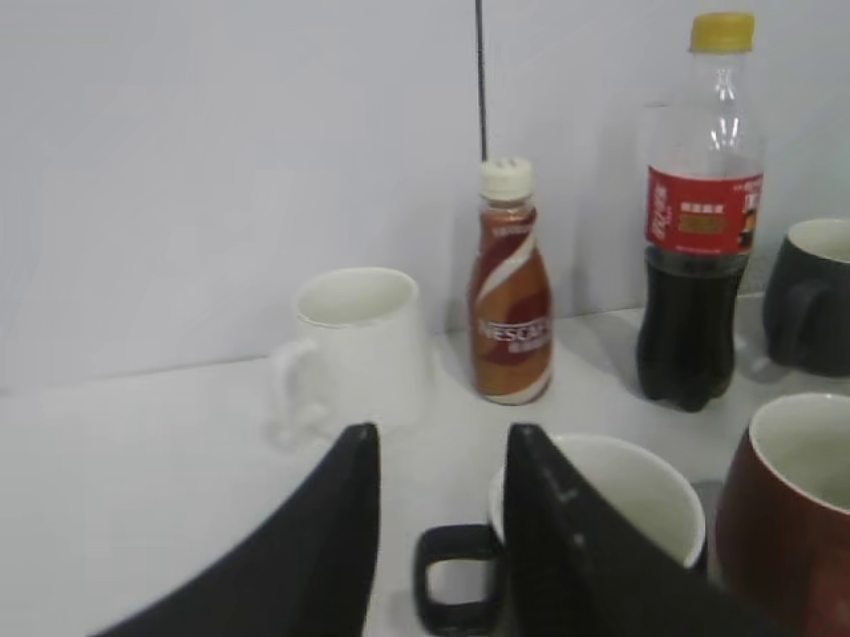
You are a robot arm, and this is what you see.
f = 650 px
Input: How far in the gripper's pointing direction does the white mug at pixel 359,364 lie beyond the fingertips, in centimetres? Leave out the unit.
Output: 25.0
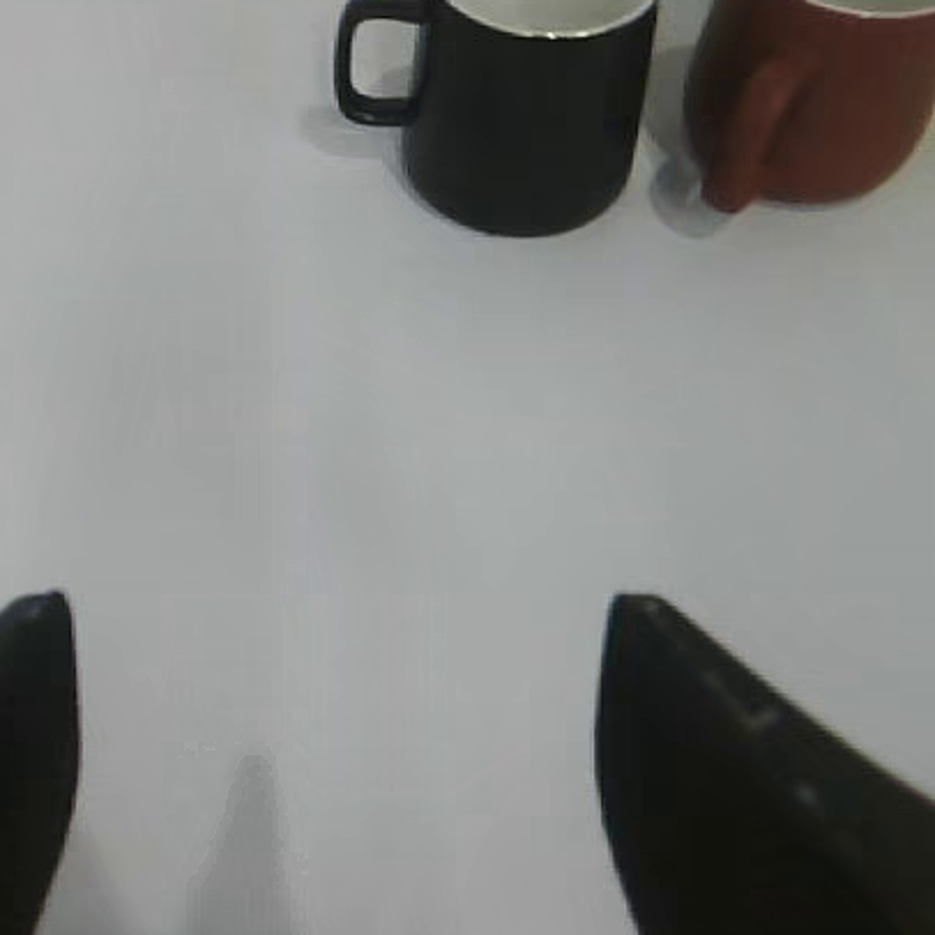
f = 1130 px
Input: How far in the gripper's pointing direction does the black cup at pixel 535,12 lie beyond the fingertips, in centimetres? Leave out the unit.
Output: 35.8
